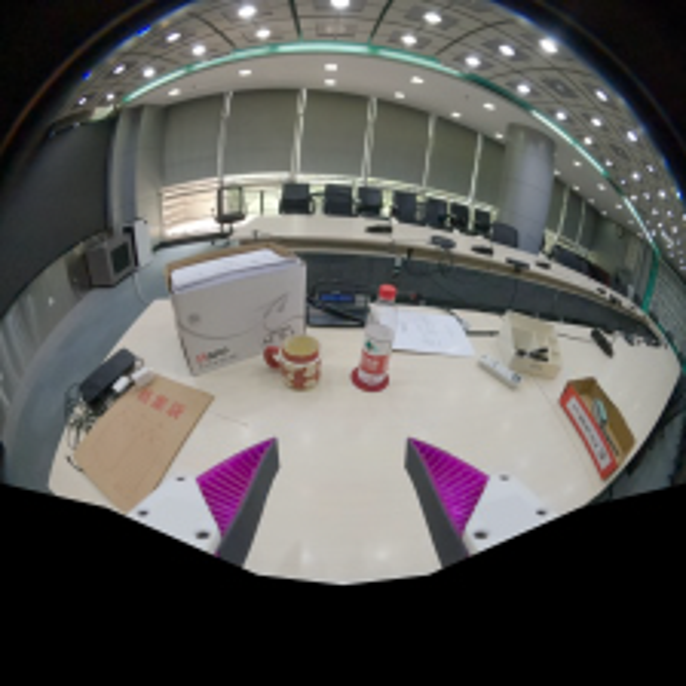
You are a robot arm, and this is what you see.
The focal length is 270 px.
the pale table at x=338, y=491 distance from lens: 0.38 m
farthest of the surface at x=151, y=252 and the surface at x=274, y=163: the surface at x=274, y=163
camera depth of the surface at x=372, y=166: 4.52 m
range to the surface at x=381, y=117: 3.87 m
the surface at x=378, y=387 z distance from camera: 0.59 m
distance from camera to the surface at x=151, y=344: 0.62 m
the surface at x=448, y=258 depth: 1.85 m
